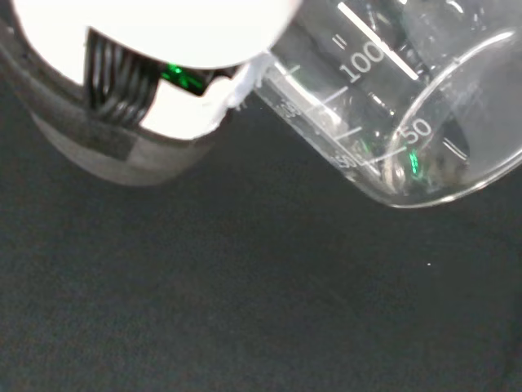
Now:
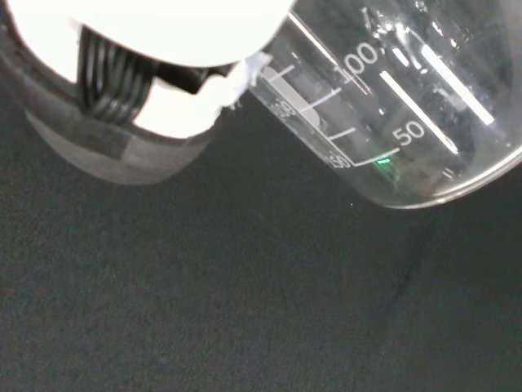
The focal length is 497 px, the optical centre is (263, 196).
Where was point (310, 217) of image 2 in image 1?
[374, 276]
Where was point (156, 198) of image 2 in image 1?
[200, 264]
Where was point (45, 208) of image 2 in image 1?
[91, 281]
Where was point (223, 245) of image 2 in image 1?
[277, 312]
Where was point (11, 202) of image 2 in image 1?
[60, 277]
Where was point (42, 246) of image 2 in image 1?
[88, 320]
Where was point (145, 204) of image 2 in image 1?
[190, 271]
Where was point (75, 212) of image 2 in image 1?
[120, 283]
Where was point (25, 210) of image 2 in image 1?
[73, 283]
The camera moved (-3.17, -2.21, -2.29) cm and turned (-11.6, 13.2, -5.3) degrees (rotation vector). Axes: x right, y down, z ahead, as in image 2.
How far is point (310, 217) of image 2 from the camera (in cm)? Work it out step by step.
Match in image 1: (374, 276)
Lens distortion: small
Without the rotation = (374, 276) rotated by (11.6, -13.2, 5.3) degrees = (254, 178)
Parallax in x = 254 − 310 = -56 px
Pixels from centre = 254 − 263 = -9 px
Depth = (focal length × move right − pixels from centre × move ahead) ÷ parallax = (497 × (-3.17) − (-9) × (-2.29)) ÷ (-56) = (-1575.49 − 20.61) ÷ (-56) = -1596.1 ÷ (-56) = 28.5 cm
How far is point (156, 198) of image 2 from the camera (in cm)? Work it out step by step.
Match in image 1: (200, 264)
Lens distortion: small
Without the rotation = (200, 264) rotated by (11.6, -13.2, 5.3) degrees = (77, 152)
Parallax in x = 77 − 156 = -79 px
Pixels from centre = 77 − 263 = -186 px
Depth = (focal length × move right − pixels from centre × move ahead) ÷ parallax = (497 × (-3.17) − (-186) × (-2.29)) ÷ (-79) = (-1575.49 − 425.94) ÷ (-79) = -2001.43 ÷ (-79) = 25.3 cm
